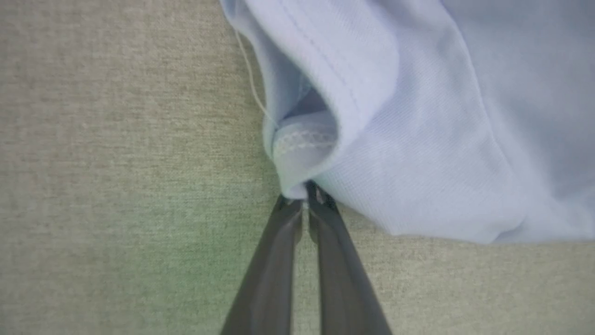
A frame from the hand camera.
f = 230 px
The camera sees the garment near <418, 140> at a depth of 3.5 inches.
The camera is separated from the surface at <114, 107> by 3.3 inches.
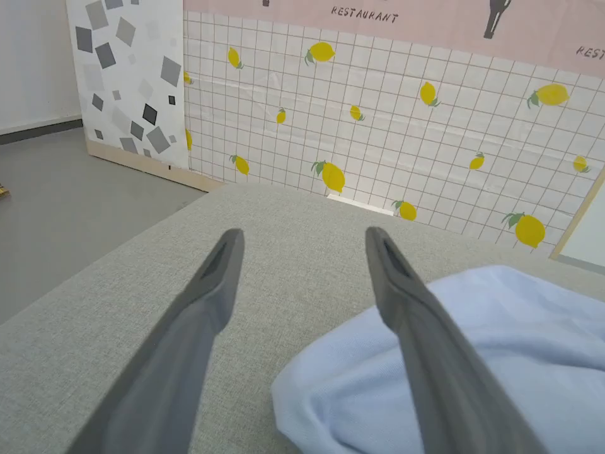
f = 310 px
The camera sees the surface at <330, 264> at a depth of 13.4 inches.
The camera is separated from the surface at <75, 166> by 50.0 inches.
